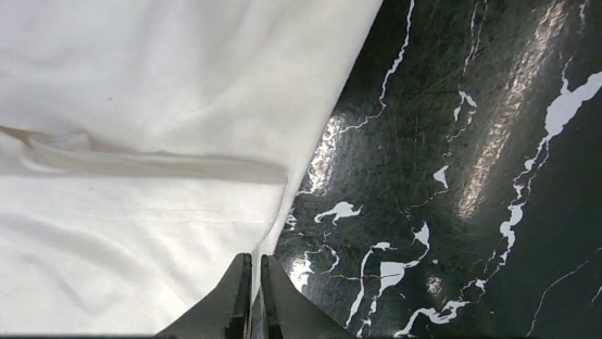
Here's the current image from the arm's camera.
### For alignment with the white cloth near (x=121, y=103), is a left correction of the hand required? Reply YES or NO.
YES.

### Along the approach direction, how far is the white cloth past the fingertips?
~6.4 centimeters.

